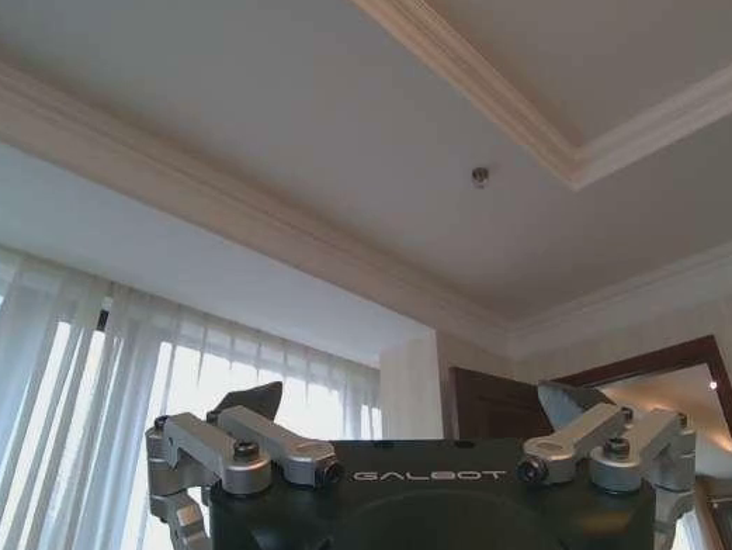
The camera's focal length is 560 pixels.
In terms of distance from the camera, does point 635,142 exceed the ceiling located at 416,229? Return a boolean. False
